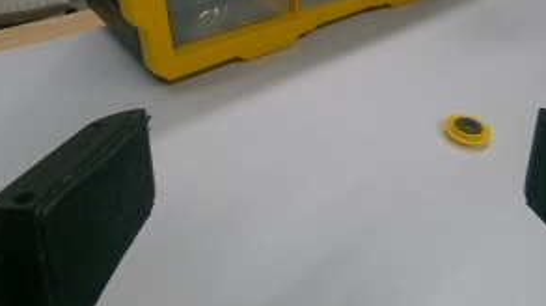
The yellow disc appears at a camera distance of 26.3 cm.
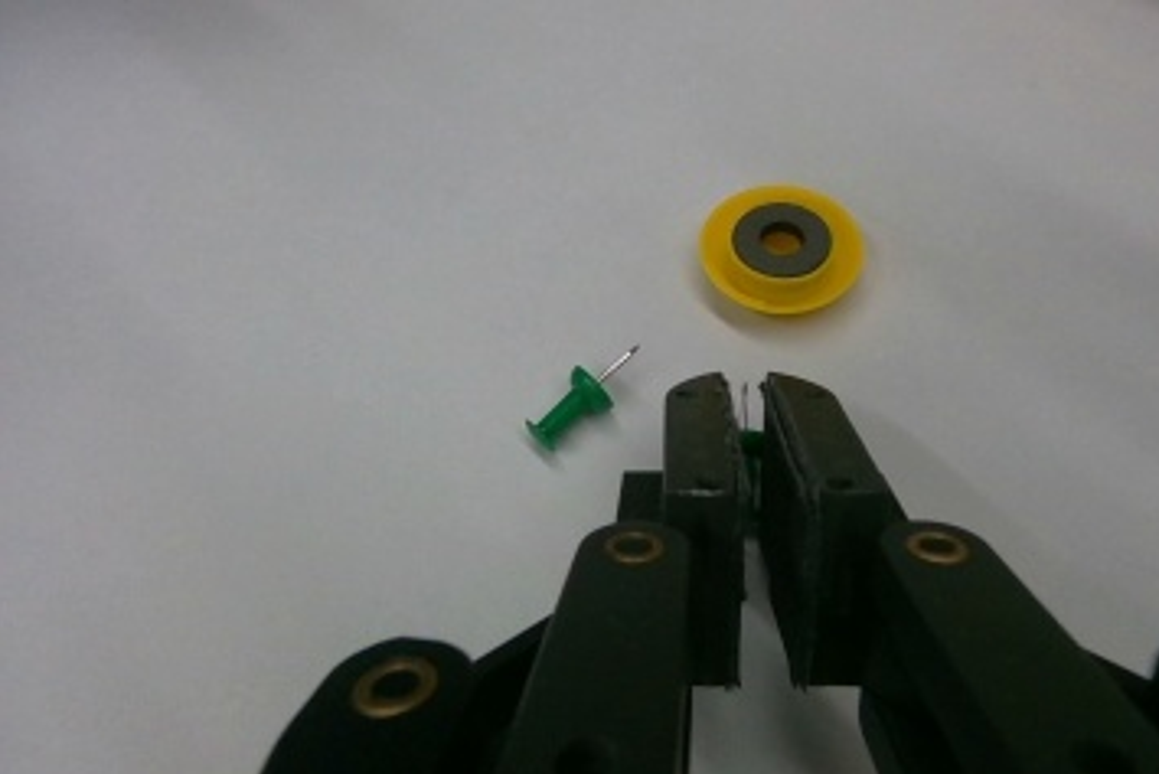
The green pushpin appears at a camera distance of 11.6 cm.
